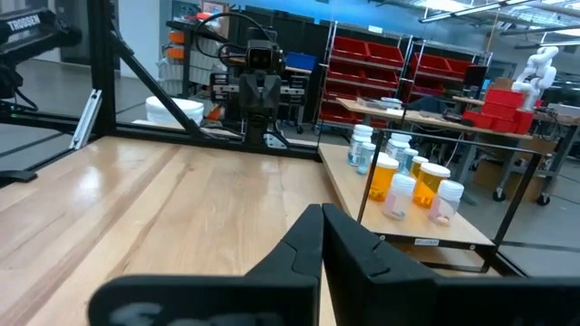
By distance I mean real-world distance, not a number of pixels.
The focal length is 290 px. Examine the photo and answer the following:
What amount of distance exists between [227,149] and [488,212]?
9.749ft

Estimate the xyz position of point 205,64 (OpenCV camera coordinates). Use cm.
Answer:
(-77.9, -90.5, 264.9)

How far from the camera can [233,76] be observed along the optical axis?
56.7cm

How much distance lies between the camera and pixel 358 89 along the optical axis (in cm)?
455.4

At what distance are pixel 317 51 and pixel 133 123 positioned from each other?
4.07 m

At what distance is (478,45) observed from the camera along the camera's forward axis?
15.358 feet

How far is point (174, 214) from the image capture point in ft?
1.42

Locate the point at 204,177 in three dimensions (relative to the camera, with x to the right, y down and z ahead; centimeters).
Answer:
(-17.0, 2.4, 57.2)

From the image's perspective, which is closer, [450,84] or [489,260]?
[489,260]

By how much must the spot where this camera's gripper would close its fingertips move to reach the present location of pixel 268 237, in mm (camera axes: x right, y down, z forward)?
(-42, 84, 304)

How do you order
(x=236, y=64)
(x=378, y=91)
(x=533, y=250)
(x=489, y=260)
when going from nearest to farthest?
(x=489, y=260), (x=236, y=64), (x=533, y=250), (x=378, y=91)

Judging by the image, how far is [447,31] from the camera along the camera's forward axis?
15.157 feet

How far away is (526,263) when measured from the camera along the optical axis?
6.697ft

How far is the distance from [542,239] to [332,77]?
318.5 centimetres

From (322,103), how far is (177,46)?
2447 millimetres

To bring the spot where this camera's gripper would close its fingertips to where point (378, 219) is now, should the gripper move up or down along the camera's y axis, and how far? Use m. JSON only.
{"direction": "down", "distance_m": 0.061}

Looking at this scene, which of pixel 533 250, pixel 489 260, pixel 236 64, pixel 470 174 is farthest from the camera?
pixel 470 174

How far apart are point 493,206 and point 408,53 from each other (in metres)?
2.68

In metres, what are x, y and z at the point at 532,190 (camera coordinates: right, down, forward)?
(2.651, 0.287, 3.192)

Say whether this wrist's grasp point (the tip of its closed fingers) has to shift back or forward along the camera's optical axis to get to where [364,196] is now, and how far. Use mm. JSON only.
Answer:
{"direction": "forward", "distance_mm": 258}

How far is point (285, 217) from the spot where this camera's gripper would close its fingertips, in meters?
0.37

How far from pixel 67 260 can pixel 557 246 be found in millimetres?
3203

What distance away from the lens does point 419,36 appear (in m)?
4.61

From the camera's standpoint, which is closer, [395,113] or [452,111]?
[395,113]

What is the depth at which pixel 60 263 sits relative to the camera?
307mm

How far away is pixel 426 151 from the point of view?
3579 millimetres

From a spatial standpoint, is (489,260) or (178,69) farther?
(178,69)
